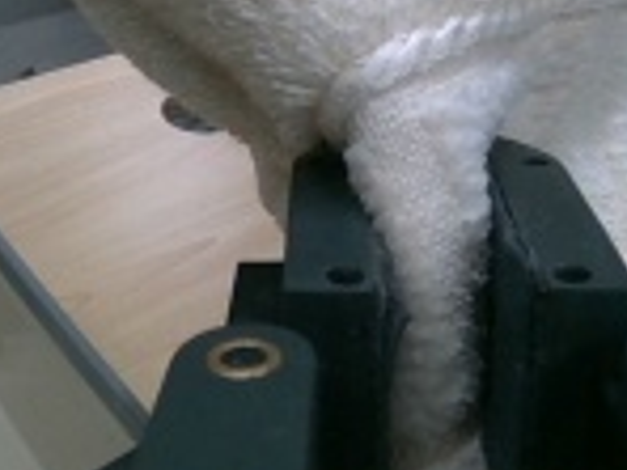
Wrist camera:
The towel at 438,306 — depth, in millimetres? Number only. 93
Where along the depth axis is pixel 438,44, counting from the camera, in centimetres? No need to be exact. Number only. 10
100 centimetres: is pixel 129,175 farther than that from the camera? no
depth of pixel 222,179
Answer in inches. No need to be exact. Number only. 20
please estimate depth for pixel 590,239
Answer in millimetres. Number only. 83
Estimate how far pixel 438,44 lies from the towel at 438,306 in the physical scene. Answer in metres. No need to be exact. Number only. 0.03
